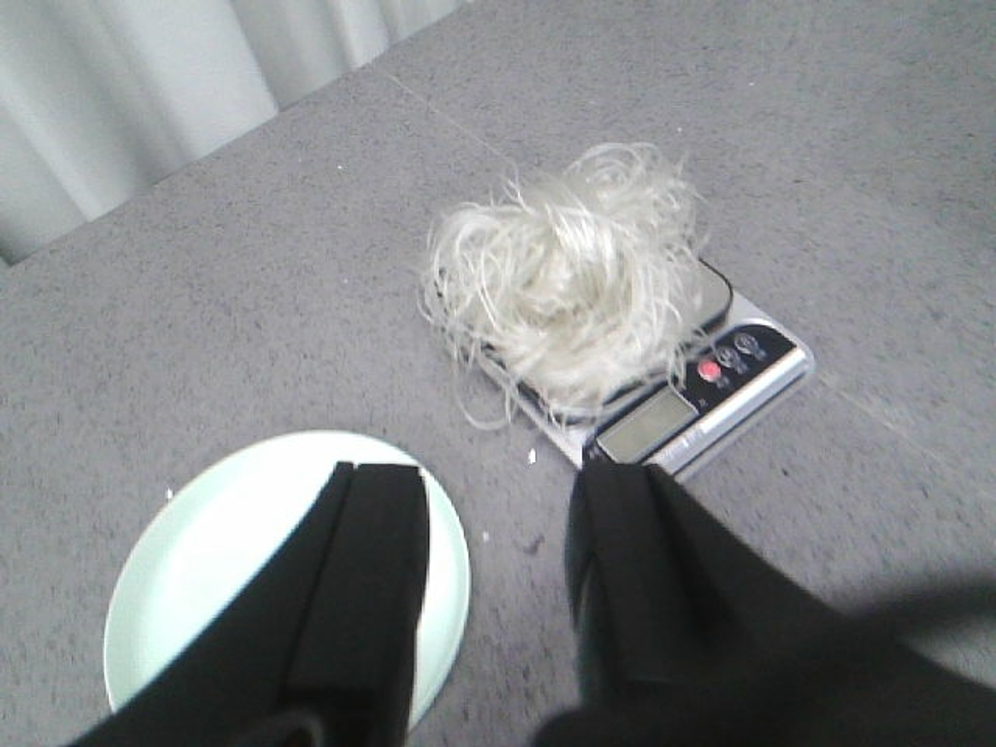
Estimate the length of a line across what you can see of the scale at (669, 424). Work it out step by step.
Real size ≈ 14.6 cm
Edge pixels: (569, 455), (770, 317)
Size in the image = sqrt((770 - 569)^2 + (455 - 317)^2) = 244 px
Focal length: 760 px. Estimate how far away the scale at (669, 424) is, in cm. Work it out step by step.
Depth = focal length * real size / size in the image = 760 * 14.6 / 244 = 45.5 cm
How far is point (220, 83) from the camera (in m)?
0.636
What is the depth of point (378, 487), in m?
0.106
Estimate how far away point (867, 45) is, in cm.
62.1
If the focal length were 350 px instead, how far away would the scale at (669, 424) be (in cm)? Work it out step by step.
Depth = focal length * real size / size in the image = 350 * 14.6 / 244 = 20.9 cm
